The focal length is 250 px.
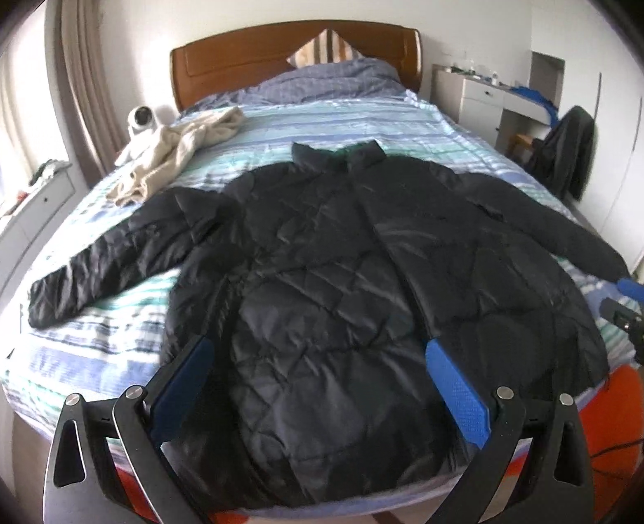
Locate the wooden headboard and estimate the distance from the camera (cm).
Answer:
(238, 62), 135.0 cm

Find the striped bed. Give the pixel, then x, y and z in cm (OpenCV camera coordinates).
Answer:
(114, 347), at (-28.4, 11.6, 24.7)

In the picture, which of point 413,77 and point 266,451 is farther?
point 413,77

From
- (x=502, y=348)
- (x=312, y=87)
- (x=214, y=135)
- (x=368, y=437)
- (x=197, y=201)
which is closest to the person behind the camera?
(x=368, y=437)

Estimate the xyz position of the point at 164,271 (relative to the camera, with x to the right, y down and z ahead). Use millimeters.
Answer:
(-243, 13, 340)

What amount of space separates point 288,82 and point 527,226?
1.601 meters

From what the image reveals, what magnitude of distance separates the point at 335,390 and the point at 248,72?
6.542 ft

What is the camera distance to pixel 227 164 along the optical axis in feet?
2.073

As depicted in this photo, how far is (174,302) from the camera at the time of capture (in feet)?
0.865

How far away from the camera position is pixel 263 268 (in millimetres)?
306

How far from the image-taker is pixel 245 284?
0.285 meters

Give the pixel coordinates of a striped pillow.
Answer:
(324, 50)

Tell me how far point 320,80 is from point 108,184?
1.323 metres

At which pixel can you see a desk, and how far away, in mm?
(485,95), 1275 mm

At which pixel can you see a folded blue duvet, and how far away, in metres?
[329, 81], 1.293 metres

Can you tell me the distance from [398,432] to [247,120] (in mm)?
1249

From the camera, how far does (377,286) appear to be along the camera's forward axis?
258 millimetres

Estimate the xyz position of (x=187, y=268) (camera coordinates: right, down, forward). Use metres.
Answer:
(-0.178, 0.008, 0.305)

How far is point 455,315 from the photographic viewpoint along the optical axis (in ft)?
0.731

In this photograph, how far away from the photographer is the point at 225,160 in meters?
0.657

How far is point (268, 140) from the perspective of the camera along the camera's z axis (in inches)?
30.25

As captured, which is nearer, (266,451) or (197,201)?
(266,451)

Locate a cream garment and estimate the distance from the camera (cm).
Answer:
[176, 149], 69.0 cm
